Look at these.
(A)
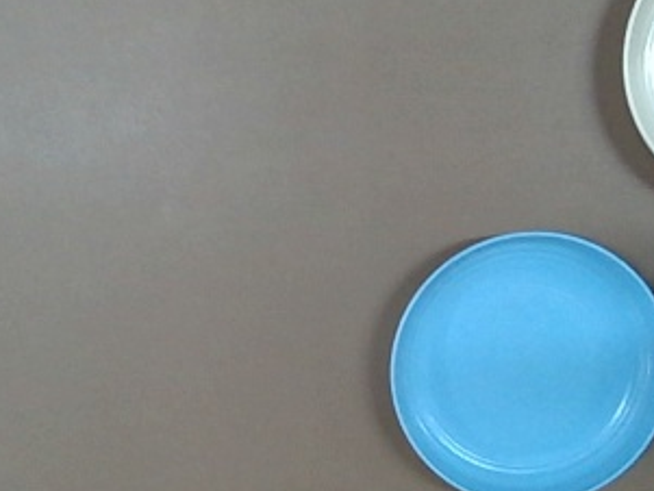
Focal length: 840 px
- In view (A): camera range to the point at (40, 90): 59.8 cm
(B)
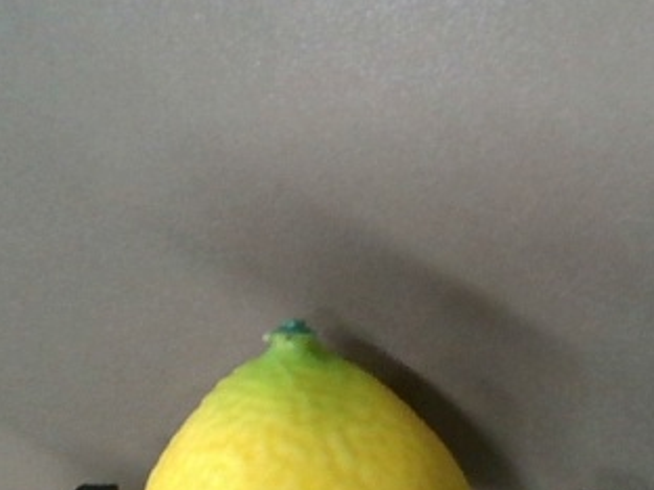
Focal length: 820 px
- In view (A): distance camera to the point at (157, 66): 59.5 cm
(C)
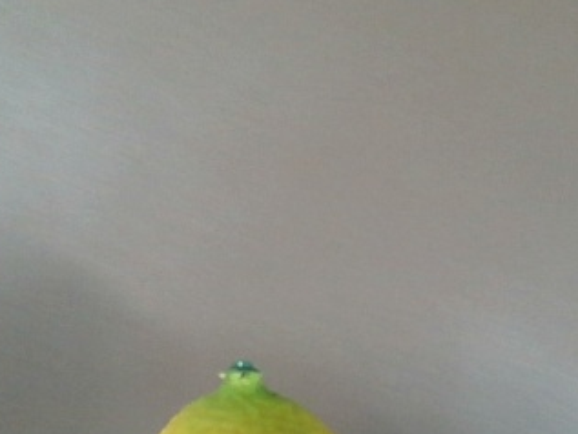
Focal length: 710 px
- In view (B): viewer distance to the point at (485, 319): 15.8 cm
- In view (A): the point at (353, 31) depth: 59.2 cm
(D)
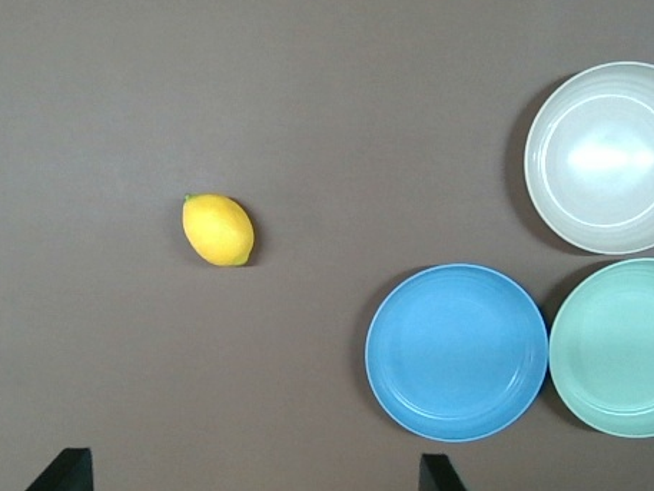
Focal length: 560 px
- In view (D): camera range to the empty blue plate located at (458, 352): 62.5 cm
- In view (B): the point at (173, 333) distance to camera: 17.2 cm
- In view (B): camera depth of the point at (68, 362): 17.7 cm
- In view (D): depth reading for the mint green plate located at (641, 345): 62.6 cm
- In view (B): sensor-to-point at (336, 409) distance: 13.7 cm
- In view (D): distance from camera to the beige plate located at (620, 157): 61.3 cm
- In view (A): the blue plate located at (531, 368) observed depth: 60.8 cm
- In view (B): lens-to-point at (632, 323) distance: 15.3 cm
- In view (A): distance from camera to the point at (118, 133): 60.0 cm
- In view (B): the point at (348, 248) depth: 16.1 cm
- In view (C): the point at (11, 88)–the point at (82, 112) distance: 2.6 cm
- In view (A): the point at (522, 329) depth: 60.6 cm
